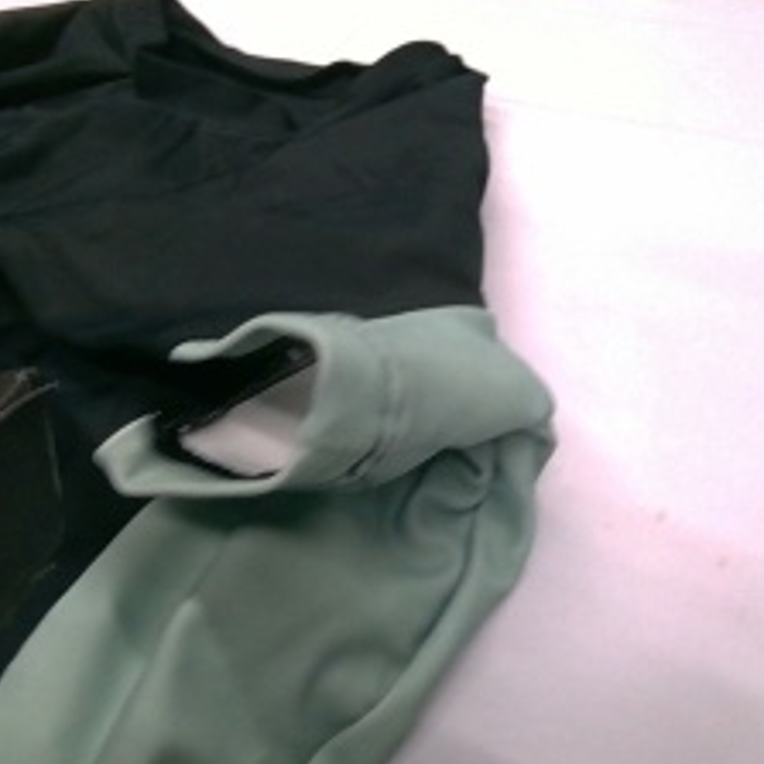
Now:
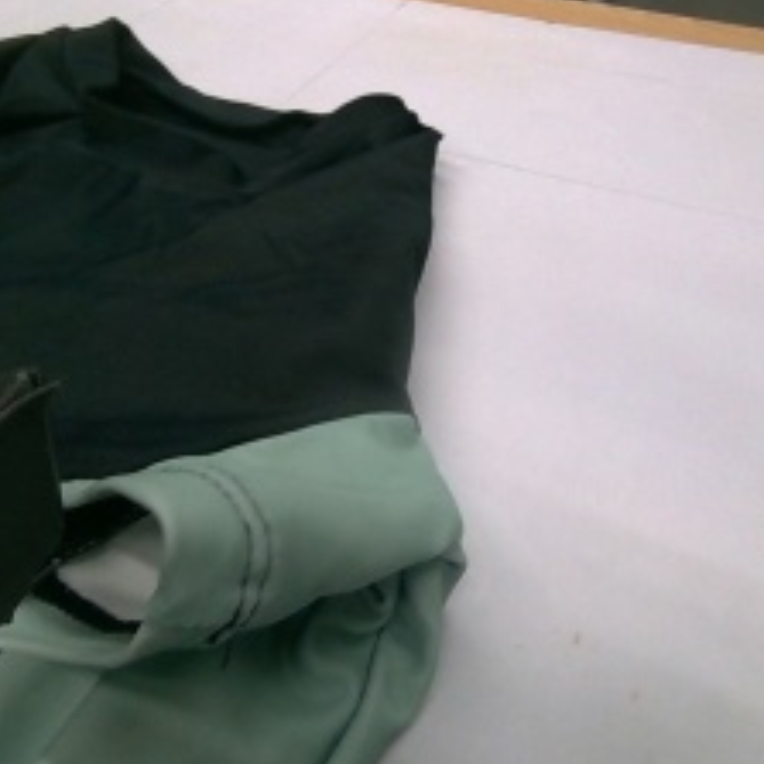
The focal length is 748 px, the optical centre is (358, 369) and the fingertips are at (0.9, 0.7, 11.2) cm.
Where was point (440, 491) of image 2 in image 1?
[530, 371]
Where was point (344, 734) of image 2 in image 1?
[454, 594]
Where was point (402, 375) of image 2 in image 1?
[477, 278]
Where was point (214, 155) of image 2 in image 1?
[266, 104]
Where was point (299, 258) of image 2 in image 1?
[368, 181]
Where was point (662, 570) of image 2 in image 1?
[737, 454]
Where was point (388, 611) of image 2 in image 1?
[485, 486]
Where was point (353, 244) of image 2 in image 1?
[418, 167]
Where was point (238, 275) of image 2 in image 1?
[310, 199]
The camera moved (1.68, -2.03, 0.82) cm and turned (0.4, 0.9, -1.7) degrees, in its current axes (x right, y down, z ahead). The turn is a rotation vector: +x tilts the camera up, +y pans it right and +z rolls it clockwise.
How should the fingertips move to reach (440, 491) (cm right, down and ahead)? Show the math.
In image 1: (530, 371)
Lens distortion: small
Without the rotation = (530, 371) rotated by (-0.4, -0.9, 1.7) degrees = (517, 381)
Shift in y = 381 - 491 = -110 px
Pixels from centre = 381 - 369 = 12 px
Depth = (focal length * move down - pixels from centre * move ahead) / shift = (748 * (-2.03) - 12 * 0.82) / (-110) = (-1518.44 - 9.84) / (-110) = -1528.28 / (-110) = 13.9 cm
Right of the camera = (x - centre x) * depth / focal length = (440 - 358) * 13.9 / 748 = 1.5 cm
Down from the camera = (y - centre y) * depth / focal length = (491 - 369) * 13.9 / 748 = 2.3 cm
From the fingertips = (right, down, depth) - fingertips = (1.5, 2.3, 13.9) - (0.9, 0.7, 11.2) = (0.6, 1.6, 2.7) cm
Is that point where the fingertips would close? no
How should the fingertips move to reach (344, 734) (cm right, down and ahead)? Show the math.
In image 1: (454, 594)
Lens distortion: small
Without the rotation = (454, 594) rotated by (-0.4, -0.9, 1.7) degrees = (435, 602)
Shift in y = 602 - 734 = -132 px
Pixels from centre = 602 - 369 = 233 px
Depth = (focal length * move down - pixels from centre * move ahead) / shift = (748 * (-2.03) - 233 * 0.82) / (-132) = (-1518.44 - 191.06) / (-132) = -1709.5 / (-132) = 13.0 cm
Right of the camera = (x - centre x) * depth / focal length = (344 - 358) * 13.0 / 748 = -0.2 cm
Down from the camera = (y - centre y) * depth / focal length = (734 - 369) * 13.0 / 748 = 6.3 cm
From the fingertips = (right, down, depth) - fingertips = (-0.2, 6.3, 13.0) - (0.9, 0.7, 11.2) = (-1.1, 5.6, 1.8) cm
Is that point where the fingertips would close? no
